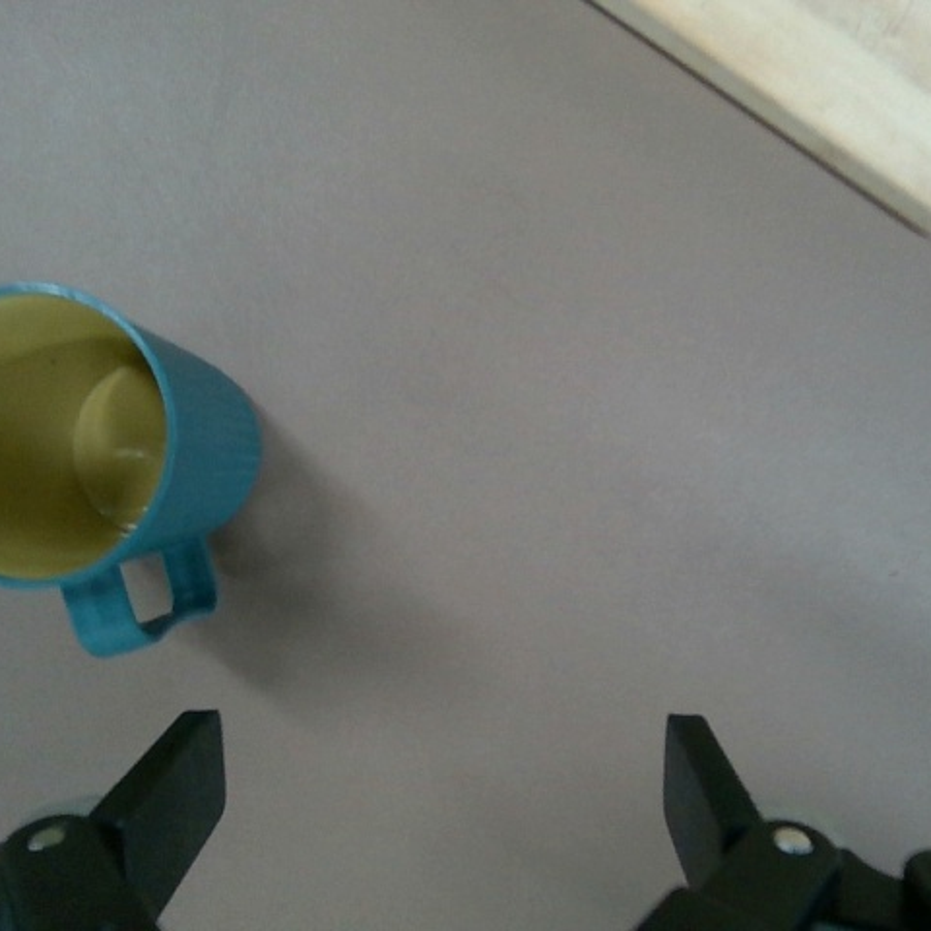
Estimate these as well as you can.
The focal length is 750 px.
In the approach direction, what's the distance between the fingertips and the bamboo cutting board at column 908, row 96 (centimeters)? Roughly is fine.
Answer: 15
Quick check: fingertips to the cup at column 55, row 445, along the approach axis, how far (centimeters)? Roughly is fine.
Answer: 12
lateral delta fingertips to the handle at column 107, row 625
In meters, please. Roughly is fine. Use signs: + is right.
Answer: -0.10
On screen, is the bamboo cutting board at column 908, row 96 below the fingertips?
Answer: no
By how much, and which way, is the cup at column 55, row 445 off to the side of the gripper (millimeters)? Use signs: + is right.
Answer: -150
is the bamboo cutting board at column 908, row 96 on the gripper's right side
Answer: yes
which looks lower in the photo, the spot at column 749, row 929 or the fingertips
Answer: the spot at column 749, row 929
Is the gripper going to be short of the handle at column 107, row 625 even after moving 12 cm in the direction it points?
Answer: no
